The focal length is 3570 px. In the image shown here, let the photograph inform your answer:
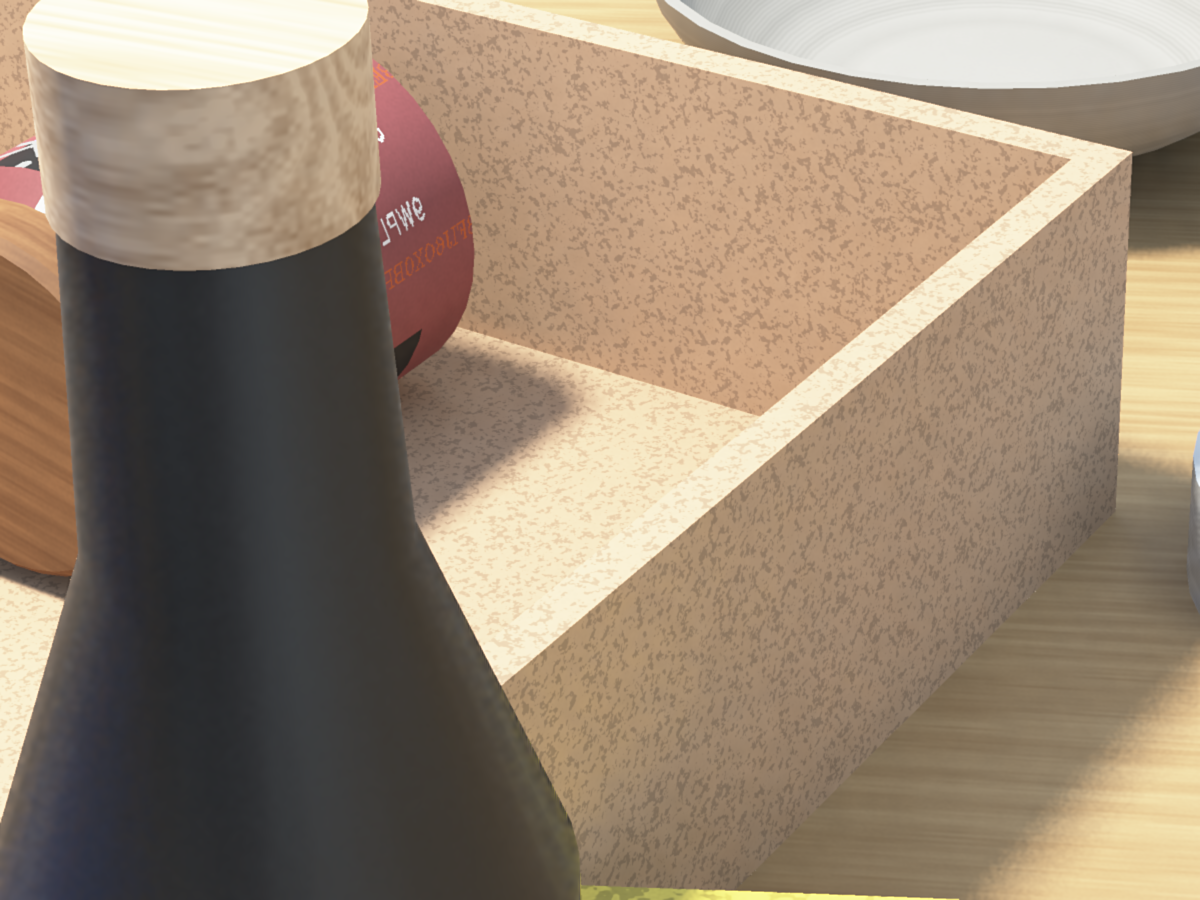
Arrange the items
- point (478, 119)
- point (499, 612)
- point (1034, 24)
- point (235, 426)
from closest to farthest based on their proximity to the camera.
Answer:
point (235, 426) → point (499, 612) → point (478, 119) → point (1034, 24)

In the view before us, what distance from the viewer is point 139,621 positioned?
32.7cm

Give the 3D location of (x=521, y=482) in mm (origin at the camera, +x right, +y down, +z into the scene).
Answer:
(-15, 6, 684)

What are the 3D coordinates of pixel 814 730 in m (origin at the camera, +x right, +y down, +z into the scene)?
(0.035, 0.046, 0.587)

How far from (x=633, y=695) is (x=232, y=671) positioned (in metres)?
0.21

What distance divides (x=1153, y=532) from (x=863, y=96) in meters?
0.10

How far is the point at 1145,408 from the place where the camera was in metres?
0.71

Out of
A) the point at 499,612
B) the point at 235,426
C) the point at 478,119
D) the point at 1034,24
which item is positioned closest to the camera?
the point at 235,426

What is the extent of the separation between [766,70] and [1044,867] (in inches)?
6.73

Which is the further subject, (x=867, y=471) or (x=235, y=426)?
(x=867, y=471)

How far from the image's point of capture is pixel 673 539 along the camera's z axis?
0.53 metres

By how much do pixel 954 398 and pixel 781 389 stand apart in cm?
10.0

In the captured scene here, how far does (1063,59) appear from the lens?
2.755 feet

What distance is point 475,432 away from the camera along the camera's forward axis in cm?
70.1

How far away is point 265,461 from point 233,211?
0.03 metres

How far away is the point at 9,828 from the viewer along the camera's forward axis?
0.35 metres

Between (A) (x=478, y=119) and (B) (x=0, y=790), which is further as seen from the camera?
(A) (x=478, y=119)

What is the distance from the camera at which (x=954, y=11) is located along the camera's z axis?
2.836 ft

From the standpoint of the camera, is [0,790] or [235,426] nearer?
[235,426]

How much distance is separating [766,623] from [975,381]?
69mm

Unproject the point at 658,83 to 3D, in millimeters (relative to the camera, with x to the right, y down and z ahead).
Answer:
(11, -70, 679)

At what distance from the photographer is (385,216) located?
0.66 meters

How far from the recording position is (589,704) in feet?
1.71
